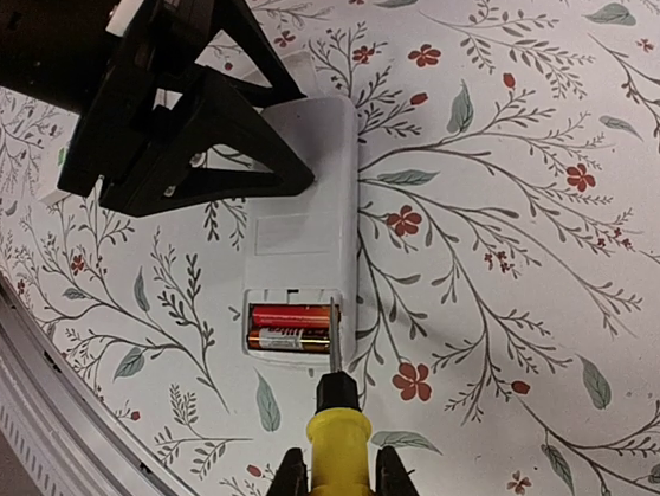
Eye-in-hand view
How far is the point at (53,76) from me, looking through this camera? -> 10.6 centimeters, roughly.
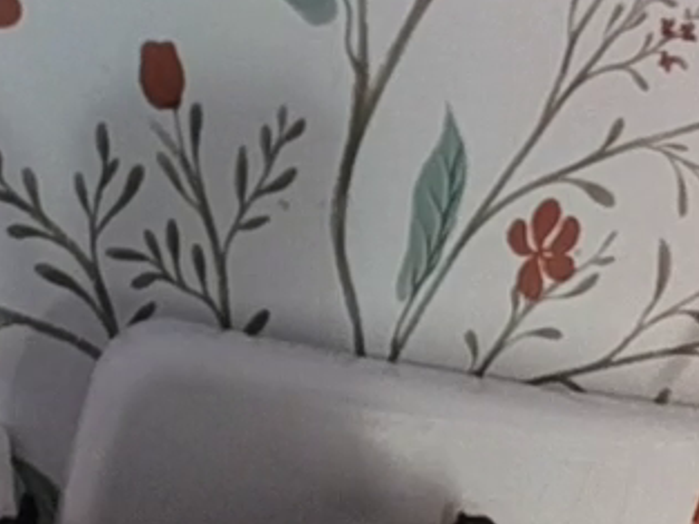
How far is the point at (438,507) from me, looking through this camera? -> 10.2 centimeters, roughly.
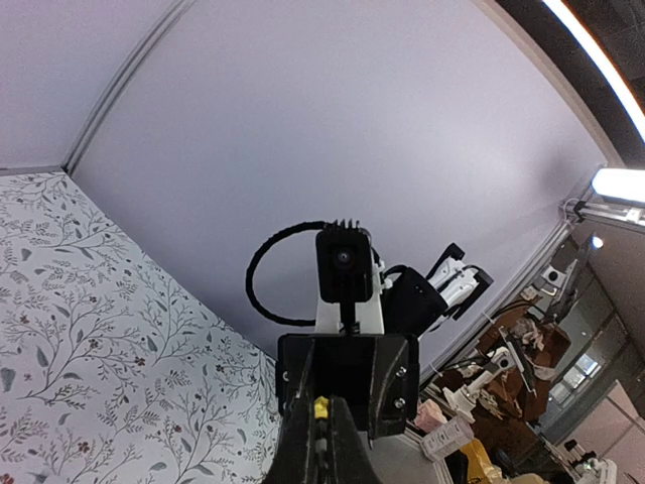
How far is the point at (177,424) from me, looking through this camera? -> 39.5 centimeters, roughly.
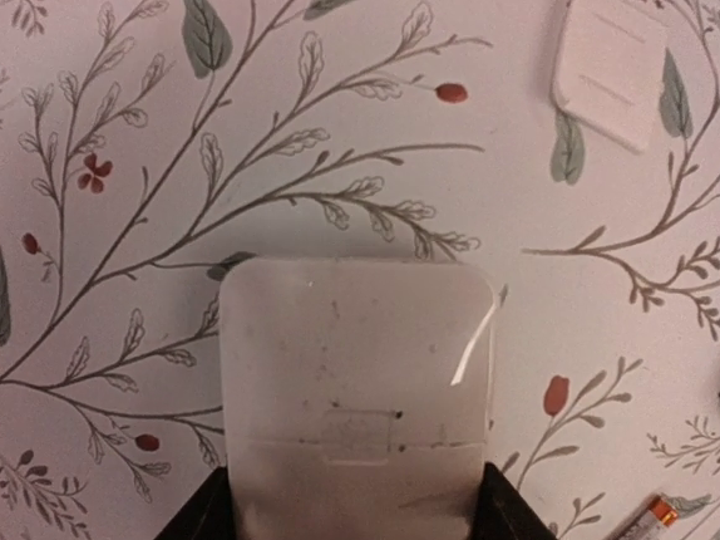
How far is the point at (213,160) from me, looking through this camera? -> 10.4 centimeters, roughly.
